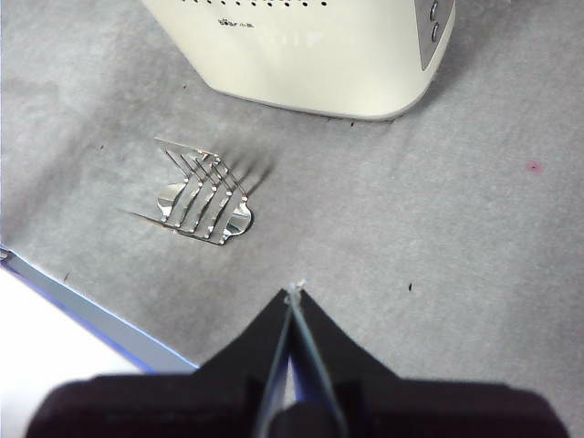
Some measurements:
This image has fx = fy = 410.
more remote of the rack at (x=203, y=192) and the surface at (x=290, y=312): The rack at (x=203, y=192)
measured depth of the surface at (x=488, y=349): 11 inches
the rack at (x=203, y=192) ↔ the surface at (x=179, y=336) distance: 6 inches
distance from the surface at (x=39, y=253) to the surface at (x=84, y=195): 3 inches
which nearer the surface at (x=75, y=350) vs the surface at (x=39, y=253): The surface at (x=75, y=350)
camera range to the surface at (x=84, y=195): 19 inches
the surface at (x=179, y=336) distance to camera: 14 inches
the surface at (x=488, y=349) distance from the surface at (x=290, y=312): 9 inches
